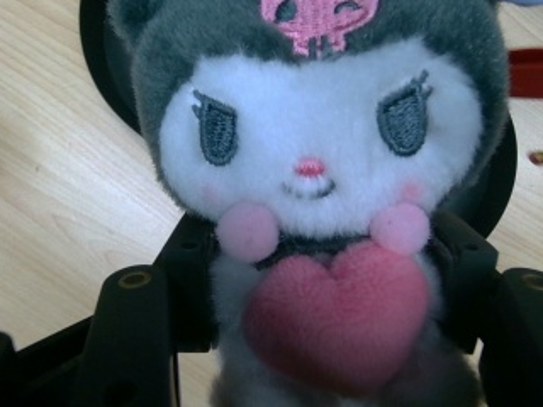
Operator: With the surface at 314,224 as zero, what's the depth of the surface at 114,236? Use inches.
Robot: 8.3 in behind.
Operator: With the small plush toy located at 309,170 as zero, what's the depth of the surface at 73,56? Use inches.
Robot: 7.9 in behind.
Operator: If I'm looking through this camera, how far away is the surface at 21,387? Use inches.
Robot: Its depth is about 2.3 in.
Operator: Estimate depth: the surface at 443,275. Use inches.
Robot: Estimated at 2.9 in.
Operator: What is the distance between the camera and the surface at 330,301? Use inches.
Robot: The camera is 2.4 in from the surface at 330,301.
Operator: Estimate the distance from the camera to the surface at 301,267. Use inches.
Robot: I'd estimate 2.6 in.
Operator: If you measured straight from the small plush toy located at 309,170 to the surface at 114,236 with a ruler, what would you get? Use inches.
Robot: Somewhere around 9.8 in.
